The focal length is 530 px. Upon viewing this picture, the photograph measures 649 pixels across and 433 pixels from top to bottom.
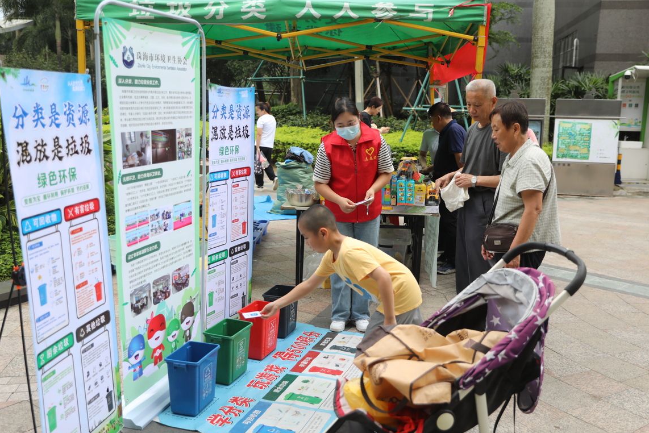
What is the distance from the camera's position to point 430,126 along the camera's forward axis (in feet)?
50.4

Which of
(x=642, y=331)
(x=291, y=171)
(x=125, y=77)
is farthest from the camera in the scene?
(x=291, y=171)

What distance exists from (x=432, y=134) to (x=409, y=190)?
5.23 ft

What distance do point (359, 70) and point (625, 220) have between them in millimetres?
8696

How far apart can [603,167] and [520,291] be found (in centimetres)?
1001

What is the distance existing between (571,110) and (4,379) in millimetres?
10762

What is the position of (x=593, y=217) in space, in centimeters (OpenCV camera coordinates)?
(454, 2, 889)

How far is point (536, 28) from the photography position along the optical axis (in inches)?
478

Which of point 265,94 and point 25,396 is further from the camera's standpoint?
point 265,94

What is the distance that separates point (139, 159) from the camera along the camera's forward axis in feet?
8.91

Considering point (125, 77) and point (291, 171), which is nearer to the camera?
point (125, 77)

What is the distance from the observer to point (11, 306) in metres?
4.52

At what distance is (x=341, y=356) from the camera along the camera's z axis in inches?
149

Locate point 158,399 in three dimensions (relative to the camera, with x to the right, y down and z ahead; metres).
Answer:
(-0.95, 1.04, 3.04)

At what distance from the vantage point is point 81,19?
4.67 metres

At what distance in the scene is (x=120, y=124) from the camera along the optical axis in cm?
256

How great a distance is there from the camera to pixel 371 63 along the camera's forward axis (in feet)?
66.2

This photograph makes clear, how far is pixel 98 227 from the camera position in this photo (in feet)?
8.12

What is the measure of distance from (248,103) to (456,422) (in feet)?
9.11

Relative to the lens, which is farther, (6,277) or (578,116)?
(578,116)

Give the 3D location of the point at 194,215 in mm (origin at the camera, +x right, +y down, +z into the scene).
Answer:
(-800, -5, 3258)

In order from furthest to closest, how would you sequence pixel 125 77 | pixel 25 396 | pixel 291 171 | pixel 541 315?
pixel 291 171
pixel 25 396
pixel 125 77
pixel 541 315

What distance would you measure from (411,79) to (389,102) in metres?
1.37
